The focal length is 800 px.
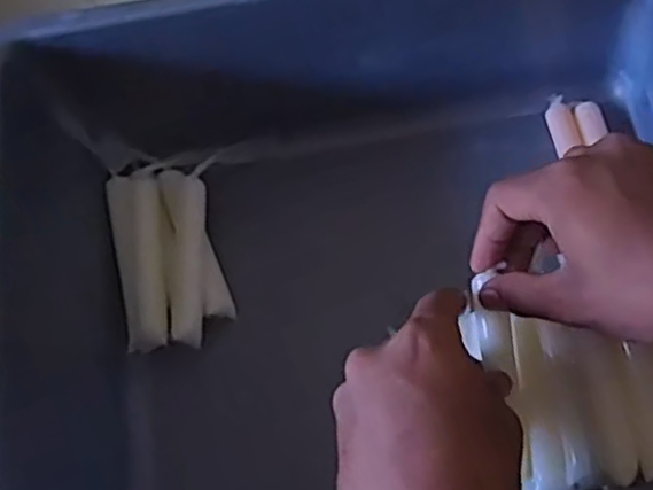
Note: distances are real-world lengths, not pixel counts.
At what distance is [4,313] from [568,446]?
0.899 feet

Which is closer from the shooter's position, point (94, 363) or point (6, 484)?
point (6, 484)

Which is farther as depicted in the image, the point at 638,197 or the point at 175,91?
the point at 175,91

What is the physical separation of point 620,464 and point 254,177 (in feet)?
0.93

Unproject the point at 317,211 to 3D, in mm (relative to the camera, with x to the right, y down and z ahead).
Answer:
(-3, -20, 509)

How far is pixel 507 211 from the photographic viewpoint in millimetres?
367

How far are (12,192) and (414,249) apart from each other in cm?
22.7

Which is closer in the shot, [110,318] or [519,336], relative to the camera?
[519,336]

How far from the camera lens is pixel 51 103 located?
1.572ft

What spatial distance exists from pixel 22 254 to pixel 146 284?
79 mm

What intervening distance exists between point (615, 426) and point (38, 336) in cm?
28.0

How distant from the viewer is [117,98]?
49.5 centimetres

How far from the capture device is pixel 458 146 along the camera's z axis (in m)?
0.51

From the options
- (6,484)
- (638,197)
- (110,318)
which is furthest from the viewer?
(110,318)

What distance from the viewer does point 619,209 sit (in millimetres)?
310

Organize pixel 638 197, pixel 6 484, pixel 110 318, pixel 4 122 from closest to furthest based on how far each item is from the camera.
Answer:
pixel 638 197 < pixel 6 484 < pixel 4 122 < pixel 110 318

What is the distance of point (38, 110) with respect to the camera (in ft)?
1.54

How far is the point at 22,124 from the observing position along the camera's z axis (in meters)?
0.45

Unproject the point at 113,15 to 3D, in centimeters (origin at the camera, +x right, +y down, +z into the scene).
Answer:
(-10.7, -11.8, 44.6)

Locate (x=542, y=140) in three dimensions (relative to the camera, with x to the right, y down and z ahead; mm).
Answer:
(140, -67, 502)

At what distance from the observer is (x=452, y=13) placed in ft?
1.62

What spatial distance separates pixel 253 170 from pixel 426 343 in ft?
0.76

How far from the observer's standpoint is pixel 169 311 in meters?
0.48
